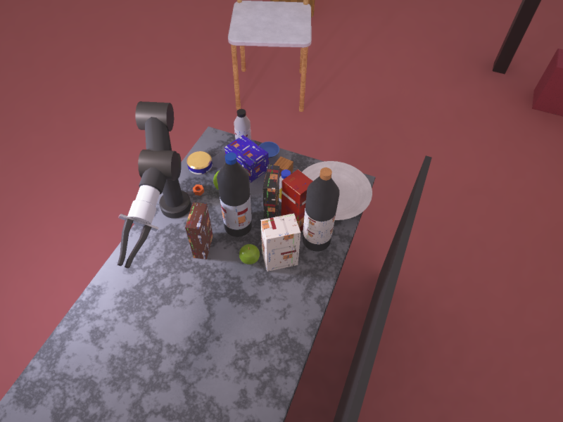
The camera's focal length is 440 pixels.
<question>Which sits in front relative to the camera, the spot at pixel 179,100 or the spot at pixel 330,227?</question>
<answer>The spot at pixel 330,227 is closer.</answer>
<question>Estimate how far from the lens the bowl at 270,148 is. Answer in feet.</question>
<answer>5.3 ft.</answer>
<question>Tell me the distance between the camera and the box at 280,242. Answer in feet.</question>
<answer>3.9 ft, roughly.</answer>
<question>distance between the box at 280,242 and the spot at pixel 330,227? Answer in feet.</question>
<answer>Somewhere around 0.5 ft.</answer>
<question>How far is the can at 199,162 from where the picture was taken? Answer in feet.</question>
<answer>The can at 199,162 sits about 5.0 ft away.</answer>
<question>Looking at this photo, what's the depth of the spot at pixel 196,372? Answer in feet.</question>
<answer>About 3.7 ft.</answer>
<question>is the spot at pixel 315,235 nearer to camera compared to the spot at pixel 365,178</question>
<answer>yes</answer>
